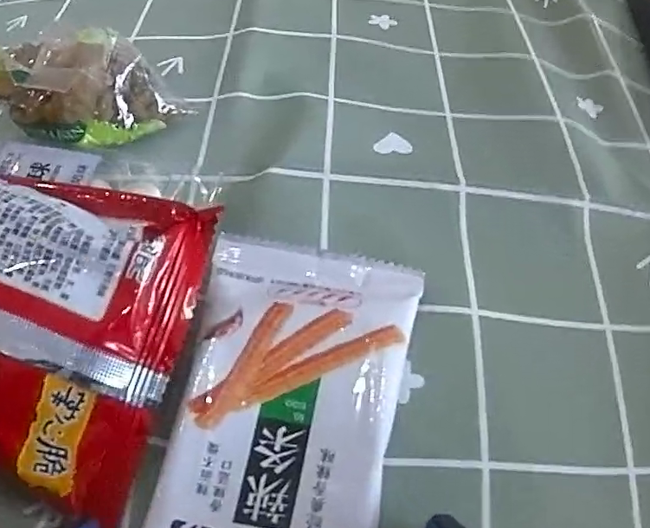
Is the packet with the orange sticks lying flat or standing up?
It is lying flat on the cloth.
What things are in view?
A red snack packet, a white packet with orange sticks pictured on it, a clear packet with brown contents, part of another pale packet and a checked tablecloth are in view.
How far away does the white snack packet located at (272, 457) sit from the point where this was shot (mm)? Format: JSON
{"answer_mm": 155}
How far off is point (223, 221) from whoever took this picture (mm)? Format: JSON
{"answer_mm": 210}
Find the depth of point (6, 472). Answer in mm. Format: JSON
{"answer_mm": 142}
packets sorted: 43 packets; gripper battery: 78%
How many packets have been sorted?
43 packets have been sorted.
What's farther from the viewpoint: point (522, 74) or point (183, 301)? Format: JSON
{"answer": "point (522, 74)"}
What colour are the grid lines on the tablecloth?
The grid lines are white.
